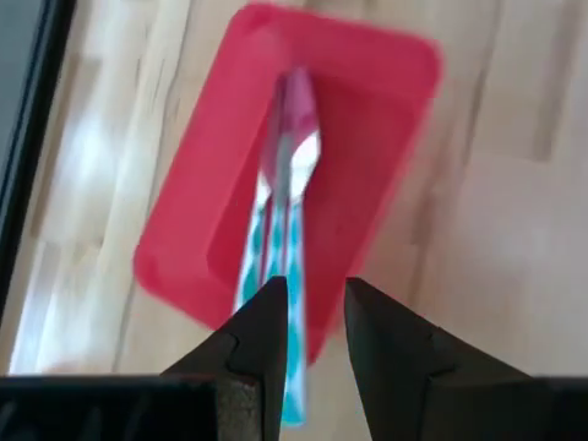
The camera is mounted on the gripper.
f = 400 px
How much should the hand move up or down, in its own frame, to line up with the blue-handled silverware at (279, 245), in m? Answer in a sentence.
The gripper's vertical error to the blue-handled silverware at (279, 245), expressed in its own frame, is 0.034 m down.
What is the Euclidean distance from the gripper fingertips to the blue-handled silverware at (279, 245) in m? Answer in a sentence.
The Euclidean distance from the gripper fingertips to the blue-handled silverware at (279, 245) is 0.119 m.
